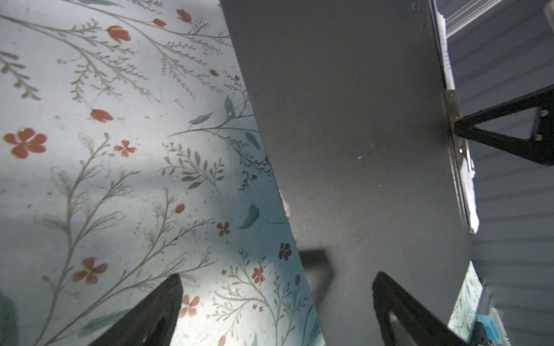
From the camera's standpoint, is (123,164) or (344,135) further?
(123,164)

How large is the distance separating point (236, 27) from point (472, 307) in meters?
0.70

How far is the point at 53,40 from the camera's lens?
13.4cm

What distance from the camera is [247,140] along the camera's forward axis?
207mm

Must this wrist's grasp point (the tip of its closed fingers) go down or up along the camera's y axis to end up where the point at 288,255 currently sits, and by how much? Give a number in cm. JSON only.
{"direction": "down", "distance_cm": 2.7}

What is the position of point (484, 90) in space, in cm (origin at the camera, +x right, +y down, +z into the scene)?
(61.3, -23.0, 57.4)

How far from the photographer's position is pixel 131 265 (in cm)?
12.4

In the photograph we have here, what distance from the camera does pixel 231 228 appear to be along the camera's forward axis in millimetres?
170

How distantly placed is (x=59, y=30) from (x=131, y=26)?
0.159 feet

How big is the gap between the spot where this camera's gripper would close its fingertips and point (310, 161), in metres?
0.06

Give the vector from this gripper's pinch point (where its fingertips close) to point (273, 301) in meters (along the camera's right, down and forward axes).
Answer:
(-0.003, 0.056, 0.078)

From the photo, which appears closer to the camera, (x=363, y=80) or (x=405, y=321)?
(x=405, y=321)

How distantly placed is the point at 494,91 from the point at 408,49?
63.8 centimetres

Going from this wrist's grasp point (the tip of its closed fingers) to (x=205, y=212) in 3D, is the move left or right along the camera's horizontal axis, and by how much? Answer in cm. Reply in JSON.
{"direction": "left", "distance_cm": 5.8}

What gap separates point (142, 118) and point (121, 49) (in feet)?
0.19

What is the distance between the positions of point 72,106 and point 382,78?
0.22 m

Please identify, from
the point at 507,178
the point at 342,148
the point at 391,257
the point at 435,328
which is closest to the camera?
the point at 435,328

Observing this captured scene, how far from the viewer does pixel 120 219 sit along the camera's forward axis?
12.7 centimetres

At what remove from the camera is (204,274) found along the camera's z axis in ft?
0.48

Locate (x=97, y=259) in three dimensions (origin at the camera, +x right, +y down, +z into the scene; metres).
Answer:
(-0.107, 0.049, 0.116)

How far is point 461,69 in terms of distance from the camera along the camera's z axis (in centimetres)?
61.0

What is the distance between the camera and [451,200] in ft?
0.72

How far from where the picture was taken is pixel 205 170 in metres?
0.17

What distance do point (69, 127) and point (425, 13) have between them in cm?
34.1

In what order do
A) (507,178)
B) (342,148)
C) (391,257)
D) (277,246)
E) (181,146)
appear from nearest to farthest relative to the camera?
(342,148)
(391,257)
(181,146)
(277,246)
(507,178)

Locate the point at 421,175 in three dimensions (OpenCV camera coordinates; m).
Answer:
(0.130, 0.002, 0.176)
